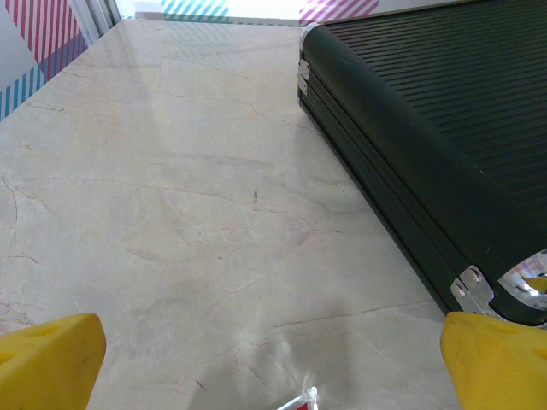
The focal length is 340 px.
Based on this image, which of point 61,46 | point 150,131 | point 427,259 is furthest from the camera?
point 61,46

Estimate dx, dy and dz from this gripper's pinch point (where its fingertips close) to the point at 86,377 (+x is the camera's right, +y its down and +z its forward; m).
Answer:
(-0.048, 0.010, -0.006)

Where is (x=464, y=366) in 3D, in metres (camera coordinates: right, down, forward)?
(0.050, 0.041, 0.084)

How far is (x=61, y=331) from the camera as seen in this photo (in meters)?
0.08

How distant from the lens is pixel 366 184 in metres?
0.19

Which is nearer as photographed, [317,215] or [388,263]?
[388,263]

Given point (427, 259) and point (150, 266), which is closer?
point (427, 259)

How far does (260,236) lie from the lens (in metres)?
0.19

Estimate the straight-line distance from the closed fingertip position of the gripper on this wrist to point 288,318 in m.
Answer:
0.07

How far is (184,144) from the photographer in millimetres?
245

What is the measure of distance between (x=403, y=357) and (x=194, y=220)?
0.422 ft

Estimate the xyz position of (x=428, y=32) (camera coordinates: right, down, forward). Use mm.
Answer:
(100, -108, 207)

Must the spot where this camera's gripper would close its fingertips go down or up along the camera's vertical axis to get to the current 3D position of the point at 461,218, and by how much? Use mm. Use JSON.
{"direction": "up", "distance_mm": 31}

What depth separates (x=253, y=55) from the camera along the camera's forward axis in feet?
1.11

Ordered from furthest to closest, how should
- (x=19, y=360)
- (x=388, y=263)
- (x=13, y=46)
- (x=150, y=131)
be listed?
1. (x=13, y=46)
2. (x=150, y=131)
3. (x=388, y=263)
4. (x=19, y=360)

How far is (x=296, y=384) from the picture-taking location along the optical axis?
138 millimetres

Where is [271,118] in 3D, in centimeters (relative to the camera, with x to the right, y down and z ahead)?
(0.2, -6.9, 26.4)

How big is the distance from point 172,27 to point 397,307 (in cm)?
38.6

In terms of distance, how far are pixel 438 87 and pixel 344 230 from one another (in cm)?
8.8

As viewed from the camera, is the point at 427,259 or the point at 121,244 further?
the point at 121,244

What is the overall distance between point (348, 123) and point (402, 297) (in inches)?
3.82

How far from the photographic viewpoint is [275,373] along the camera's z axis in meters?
0.14

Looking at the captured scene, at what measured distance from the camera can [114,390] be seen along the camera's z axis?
139mm

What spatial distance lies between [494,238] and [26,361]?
13.7 cm

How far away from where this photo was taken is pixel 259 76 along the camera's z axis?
0.31 meters

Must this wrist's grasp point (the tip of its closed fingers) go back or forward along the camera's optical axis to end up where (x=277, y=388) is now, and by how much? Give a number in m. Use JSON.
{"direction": "forward", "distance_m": 0.045}

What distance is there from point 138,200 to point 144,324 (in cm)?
8.2
